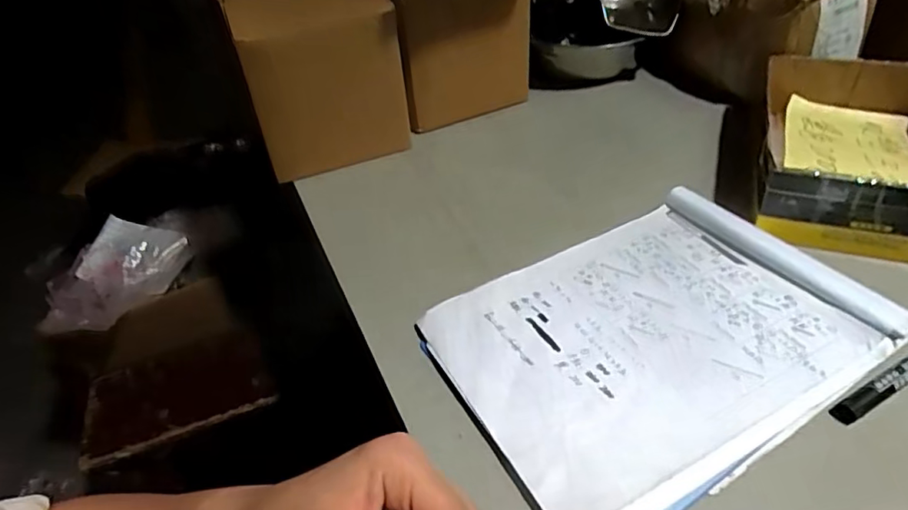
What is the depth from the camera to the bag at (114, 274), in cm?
94.9
